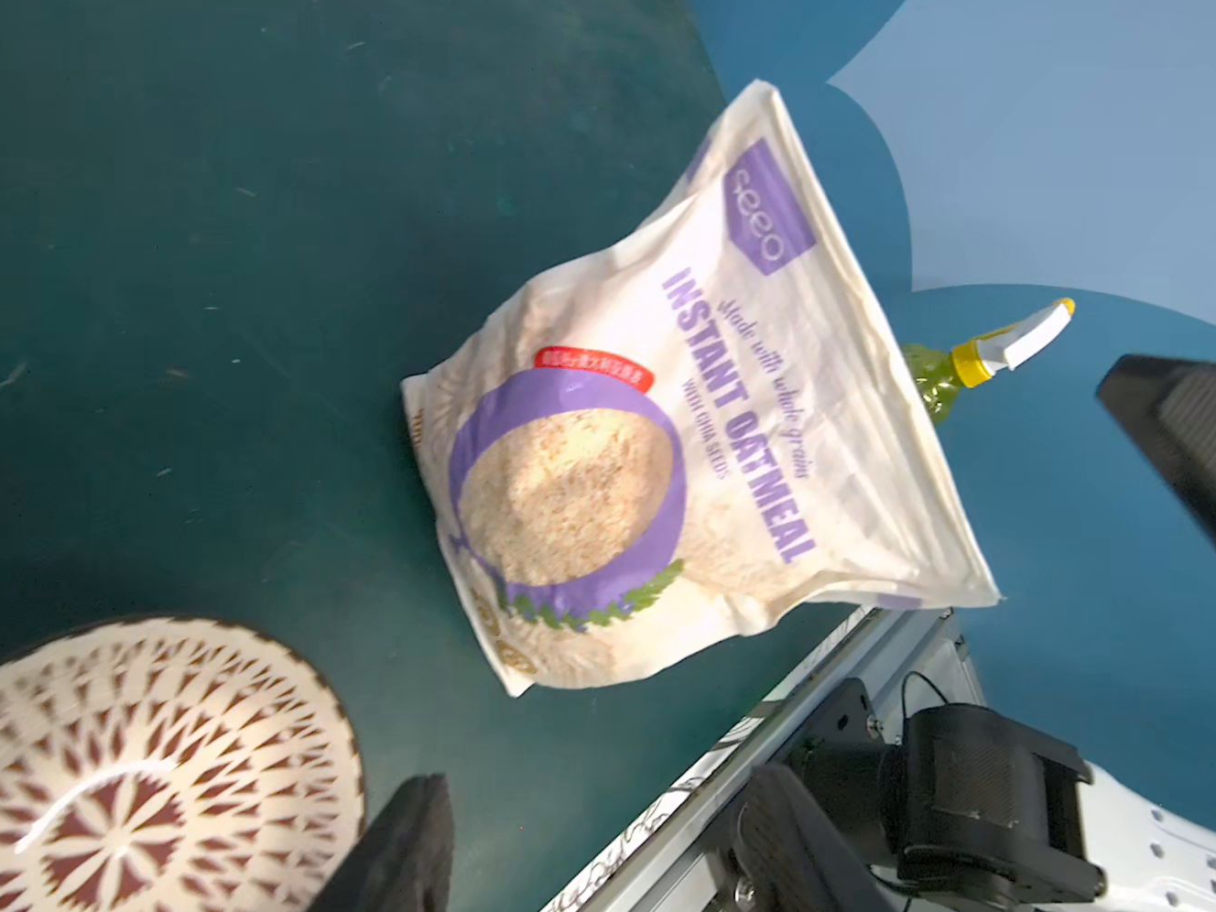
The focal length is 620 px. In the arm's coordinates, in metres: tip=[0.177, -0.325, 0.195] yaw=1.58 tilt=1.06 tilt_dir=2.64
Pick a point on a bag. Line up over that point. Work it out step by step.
Bag: pixel (677, 443)
Going straight down, the gripper lands at: (321, 738)
Error right in the image: about 0.074 m
Error up in the image: about 0.082 m
Image right, in the arm's axes = (cos(yaw), sin(yaw)) = (cos(1.58), sin(1.58)) = (-0.009, 1.000)
Image up, in the arm's axes = (-sin(yaw), cos(yaw)) = (-1.000, -0.009)
Move = error right * image right + error up * image up = 0.074 * (-0.009, 1.000) + 0.082 * (-1.000, -0.009) = (-0.083, 0.073) m
Target = tip + move = (0.177, -0.325) + (-0.083, 0.073) = (0.094, -0.252) m
Distance to move = sqrt((-0.083)^2 + 0.073^2) = 0.111 m
Lined up before moving (within 0.02 m)? 0.111 >= 0.02, so no
